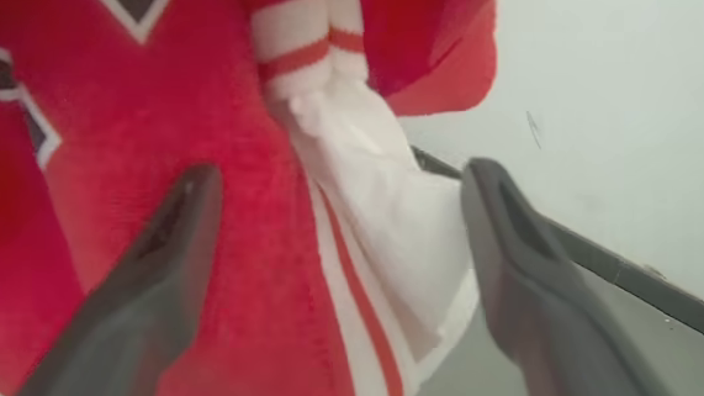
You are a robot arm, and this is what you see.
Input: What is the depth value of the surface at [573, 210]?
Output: Around 33.7 inches.
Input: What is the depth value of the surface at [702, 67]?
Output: Around 25.9 inches.
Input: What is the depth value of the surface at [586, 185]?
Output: Around 32.4 inches.
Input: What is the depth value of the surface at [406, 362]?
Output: Around 5.5 inches.
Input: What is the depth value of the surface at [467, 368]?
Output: Around 30.3 inches.
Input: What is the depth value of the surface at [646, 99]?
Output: Around 28.0 inches.
